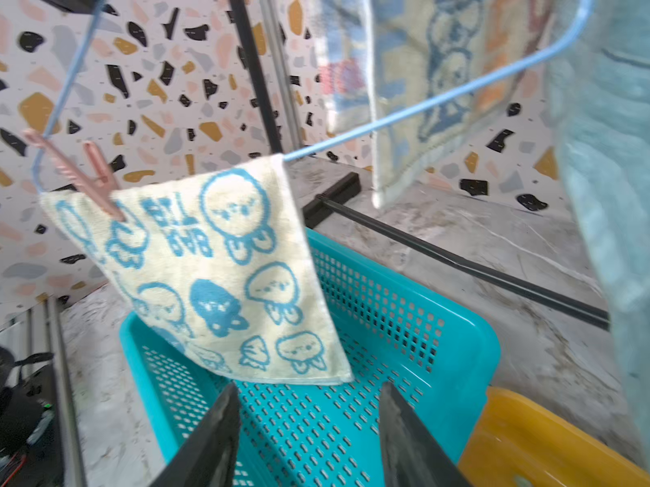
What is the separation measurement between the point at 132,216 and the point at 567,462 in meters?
0.40

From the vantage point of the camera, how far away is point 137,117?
1.900 ft

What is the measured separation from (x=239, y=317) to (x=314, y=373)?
103 millimetres

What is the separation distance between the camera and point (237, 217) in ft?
0.60

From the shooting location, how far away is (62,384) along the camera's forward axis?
0.39 m

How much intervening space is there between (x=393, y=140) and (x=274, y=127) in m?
0.31

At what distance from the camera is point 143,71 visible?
0.56 metres

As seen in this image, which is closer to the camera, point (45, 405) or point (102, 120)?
point (45, 405)

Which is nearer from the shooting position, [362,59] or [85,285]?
[362,59]

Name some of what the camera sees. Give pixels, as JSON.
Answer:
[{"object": "pink clothespin", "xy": [82, 175]}]

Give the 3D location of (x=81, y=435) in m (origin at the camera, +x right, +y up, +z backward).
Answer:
(-0.322, -0.236, -0.342)

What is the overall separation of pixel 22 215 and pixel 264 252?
0.62 metres

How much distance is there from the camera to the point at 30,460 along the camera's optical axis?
318 millimetres

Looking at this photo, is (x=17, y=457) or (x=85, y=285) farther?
(x=85, y=285)

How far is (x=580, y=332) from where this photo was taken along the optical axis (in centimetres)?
34.2

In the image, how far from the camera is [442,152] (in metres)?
0.23

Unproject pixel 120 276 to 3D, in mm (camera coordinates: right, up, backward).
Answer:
(-196, -29, -249)

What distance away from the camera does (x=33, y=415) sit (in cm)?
33.6
